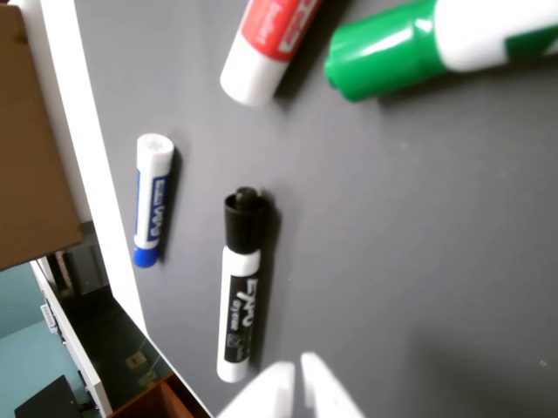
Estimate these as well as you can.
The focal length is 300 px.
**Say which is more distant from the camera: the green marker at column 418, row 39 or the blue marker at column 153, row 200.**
The blue marker.

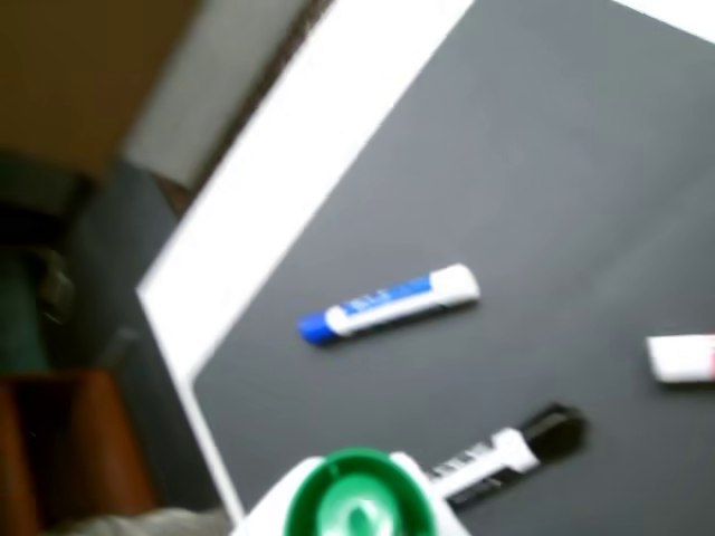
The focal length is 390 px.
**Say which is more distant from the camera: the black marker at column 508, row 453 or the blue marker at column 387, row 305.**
The blue marker.

